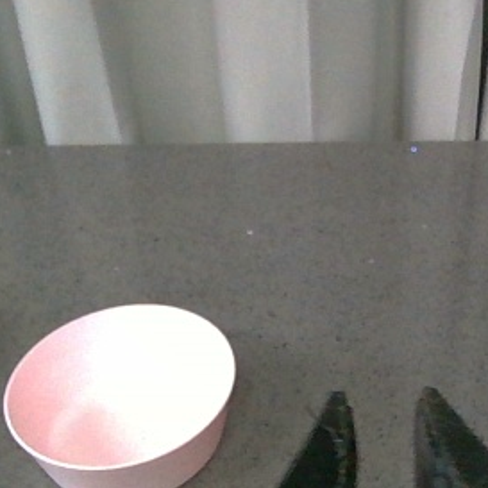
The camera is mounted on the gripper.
object width the bowl at 117,401	12.1 centimeters.
lens-to-bowl at 117,401 distance	42.2 centimeters.
